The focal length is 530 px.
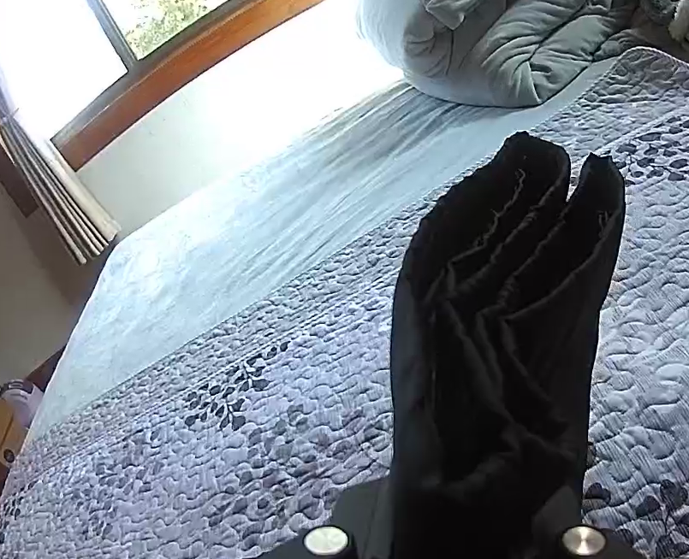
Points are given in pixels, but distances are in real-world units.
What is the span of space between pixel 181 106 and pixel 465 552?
7.351 feet

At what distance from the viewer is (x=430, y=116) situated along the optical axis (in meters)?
1.106

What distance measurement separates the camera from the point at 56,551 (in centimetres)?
60.5

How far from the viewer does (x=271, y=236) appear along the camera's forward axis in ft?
3.514

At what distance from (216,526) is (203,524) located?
22 millimetres

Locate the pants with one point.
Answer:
(503, 337)

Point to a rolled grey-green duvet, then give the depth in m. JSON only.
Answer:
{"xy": [503, 1], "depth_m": 0.859}

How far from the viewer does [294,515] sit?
0.444m

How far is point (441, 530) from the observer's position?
0.261 feet

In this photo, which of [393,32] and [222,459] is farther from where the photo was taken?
[393,32]

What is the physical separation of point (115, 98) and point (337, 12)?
99.0 centimetres

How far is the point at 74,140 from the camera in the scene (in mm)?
2078

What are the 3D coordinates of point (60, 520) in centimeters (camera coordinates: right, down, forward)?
(-45.9, 34.9, 66.7)

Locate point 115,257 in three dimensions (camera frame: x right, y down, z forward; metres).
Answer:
(-0.767, -0.081, 1.642)

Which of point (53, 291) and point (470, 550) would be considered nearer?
point (470, 550)

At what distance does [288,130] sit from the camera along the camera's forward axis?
213.6cm

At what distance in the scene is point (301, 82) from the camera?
6.721ft

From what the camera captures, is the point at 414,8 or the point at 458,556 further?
the point at 414,8

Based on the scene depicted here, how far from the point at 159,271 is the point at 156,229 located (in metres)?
0.344
